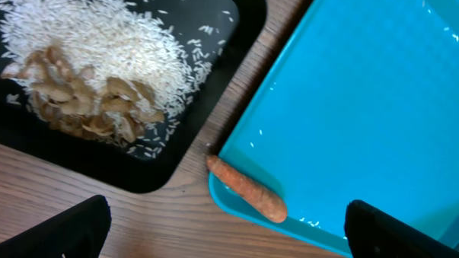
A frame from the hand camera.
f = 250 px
The gap between the jaw tips and the carrot located at x=260, y=197 is about 158 mm.
In this image, the depth of the black tray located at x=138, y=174 is roughly 222 mm.
The sideways correction needed to align the end effector with the black tray is 80 mm left.
